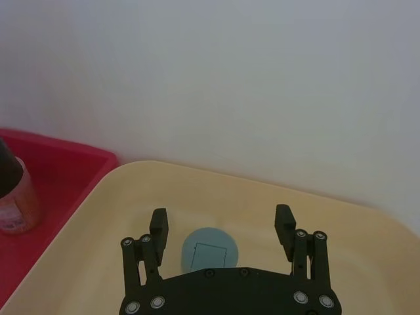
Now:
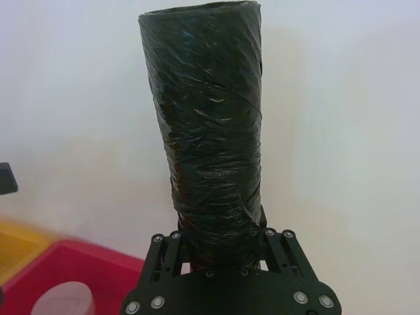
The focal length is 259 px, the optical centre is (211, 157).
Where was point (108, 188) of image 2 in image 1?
[31, 67]
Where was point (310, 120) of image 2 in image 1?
out of view
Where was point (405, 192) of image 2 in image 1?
[290, 54]
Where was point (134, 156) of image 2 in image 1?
[51, 28]
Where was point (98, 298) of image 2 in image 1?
[40, 180]
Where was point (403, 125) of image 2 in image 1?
out of view
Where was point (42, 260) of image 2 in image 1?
out of view
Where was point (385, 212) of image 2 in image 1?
[276, 74]
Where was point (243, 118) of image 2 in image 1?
moved
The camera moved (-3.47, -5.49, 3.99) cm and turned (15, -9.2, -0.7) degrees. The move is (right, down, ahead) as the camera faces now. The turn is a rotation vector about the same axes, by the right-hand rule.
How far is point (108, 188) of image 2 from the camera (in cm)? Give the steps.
Same point in image 1: (31, 67)
Lens distortion: small
Without the rotation = (31, 67) rotated by (-15, 9.2, 0.7) degrees = (95, 141)
Parallax in y = 141 - 188 = -47 px
Pixels from centre = 141 - 157 = -16 px
Depth = (focal length * move down - pixels from centre * move ahead) / parallax = (259 * (-5.49) - (-16) * 3.99) / (-47) = (-1421.91 - (-63.84)) / (-47) = -1358.07 / (-47) = 28.9 cm
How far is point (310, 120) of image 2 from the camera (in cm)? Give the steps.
Same point in image 1: out of view, so can't triangulate
Depth: about 18.3 cm
